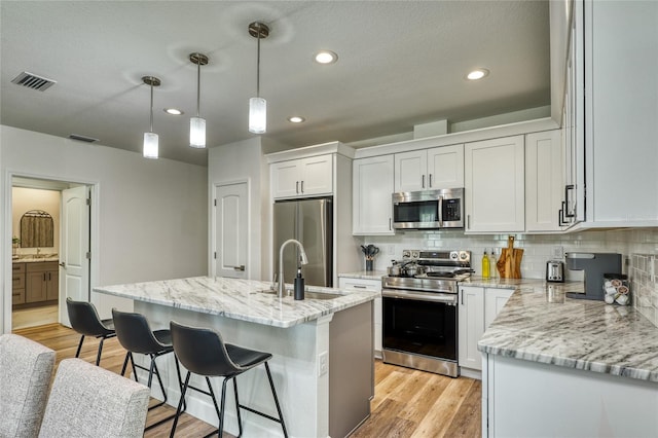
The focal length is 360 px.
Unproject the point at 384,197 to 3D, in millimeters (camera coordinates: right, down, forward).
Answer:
(611, -234, 3992)

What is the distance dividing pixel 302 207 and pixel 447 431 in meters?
2.55

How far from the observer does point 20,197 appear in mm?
6555

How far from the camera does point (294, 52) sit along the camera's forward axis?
2432 mm

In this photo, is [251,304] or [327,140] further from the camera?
[327,140]

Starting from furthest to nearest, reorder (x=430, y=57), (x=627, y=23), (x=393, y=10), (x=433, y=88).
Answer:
1. (x=433, y=88)
2. (x=430, y=57)
3. (x=393, y=10)
4. (x=627, y=23)

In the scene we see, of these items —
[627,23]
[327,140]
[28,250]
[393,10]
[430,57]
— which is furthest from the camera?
[28,250]

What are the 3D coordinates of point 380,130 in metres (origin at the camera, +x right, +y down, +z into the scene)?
(0.60, -1.03, 4.18)

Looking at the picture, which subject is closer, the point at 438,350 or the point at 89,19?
the point at 89,19

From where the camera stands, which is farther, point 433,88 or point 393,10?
point 433,88

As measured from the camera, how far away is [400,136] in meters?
4.38

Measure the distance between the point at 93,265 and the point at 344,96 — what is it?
4109 millimetres

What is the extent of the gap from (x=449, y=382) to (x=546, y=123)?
2.40 metres

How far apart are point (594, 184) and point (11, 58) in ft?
11.5

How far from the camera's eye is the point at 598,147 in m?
1.20

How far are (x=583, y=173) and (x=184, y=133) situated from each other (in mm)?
4167

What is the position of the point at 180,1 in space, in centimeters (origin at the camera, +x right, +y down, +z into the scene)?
(-79, -116, 192)

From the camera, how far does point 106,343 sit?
4195 millimetres

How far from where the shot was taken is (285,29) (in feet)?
7.10

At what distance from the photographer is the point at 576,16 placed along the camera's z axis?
1.25 m

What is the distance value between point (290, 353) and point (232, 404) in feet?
2.16

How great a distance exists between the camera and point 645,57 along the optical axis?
44.7 inches

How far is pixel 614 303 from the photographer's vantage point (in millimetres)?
2096
